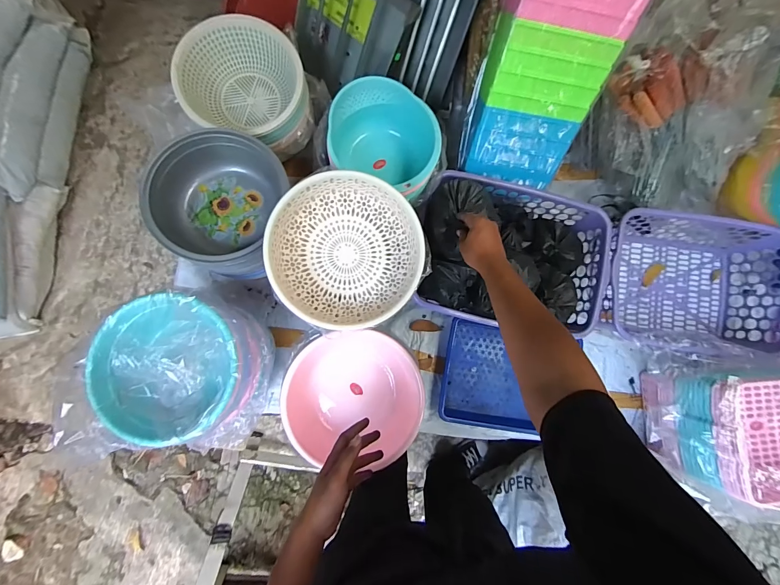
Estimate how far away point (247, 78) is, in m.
0.65
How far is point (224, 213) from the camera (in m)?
0.59
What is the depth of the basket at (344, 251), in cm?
58.9
